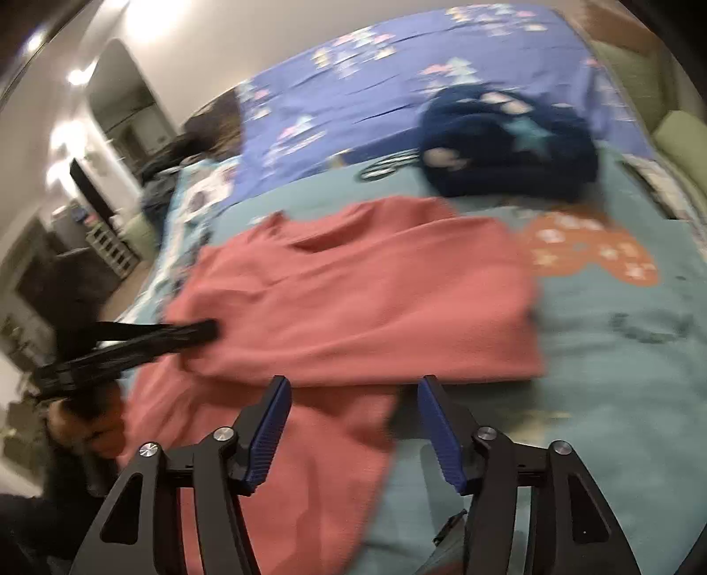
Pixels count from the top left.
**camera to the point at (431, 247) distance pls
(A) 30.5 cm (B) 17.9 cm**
B

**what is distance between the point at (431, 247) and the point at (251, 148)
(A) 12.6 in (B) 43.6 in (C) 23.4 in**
B

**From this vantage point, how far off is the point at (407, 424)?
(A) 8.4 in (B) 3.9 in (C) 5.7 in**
C

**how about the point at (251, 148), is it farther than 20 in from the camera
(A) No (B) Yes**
B

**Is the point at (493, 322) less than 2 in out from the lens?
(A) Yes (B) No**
B

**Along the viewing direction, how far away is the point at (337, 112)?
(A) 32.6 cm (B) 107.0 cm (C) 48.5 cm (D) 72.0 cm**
D

